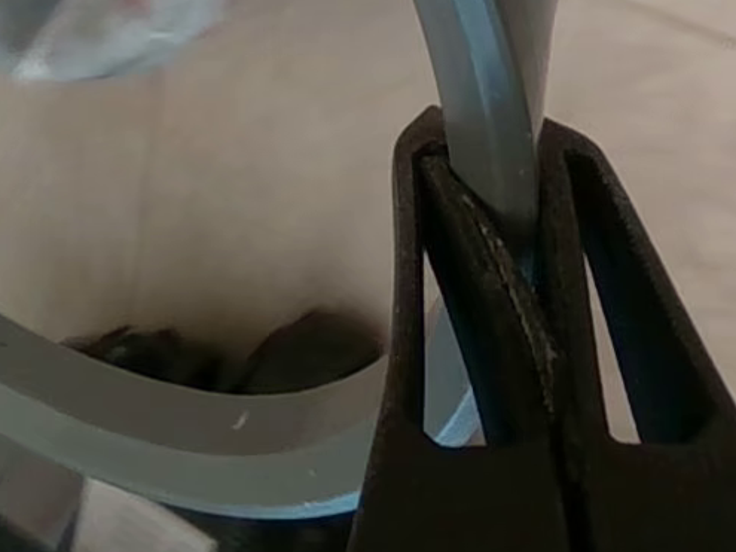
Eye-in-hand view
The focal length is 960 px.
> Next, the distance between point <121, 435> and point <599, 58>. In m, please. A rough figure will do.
Straight line: 0.44 m.
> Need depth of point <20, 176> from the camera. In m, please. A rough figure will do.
0.85 m or so.
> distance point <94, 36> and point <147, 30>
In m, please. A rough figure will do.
They're about 0.03 m apart.
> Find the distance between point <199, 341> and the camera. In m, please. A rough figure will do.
0.83 m, roughly.
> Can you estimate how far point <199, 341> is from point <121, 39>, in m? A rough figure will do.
It comes to 0.46 m.
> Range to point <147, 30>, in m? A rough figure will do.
0.39 m, roughly.
